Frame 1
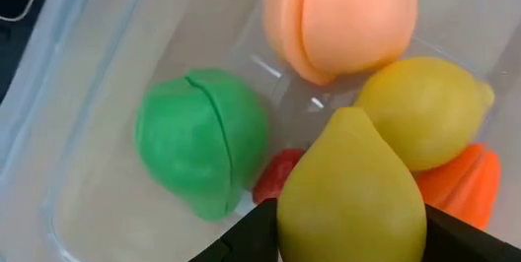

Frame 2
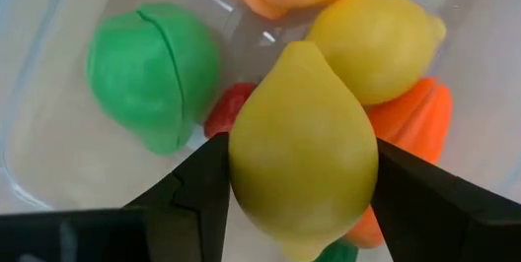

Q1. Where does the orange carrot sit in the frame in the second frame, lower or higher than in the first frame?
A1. higher

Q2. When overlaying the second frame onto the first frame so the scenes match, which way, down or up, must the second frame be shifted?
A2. down

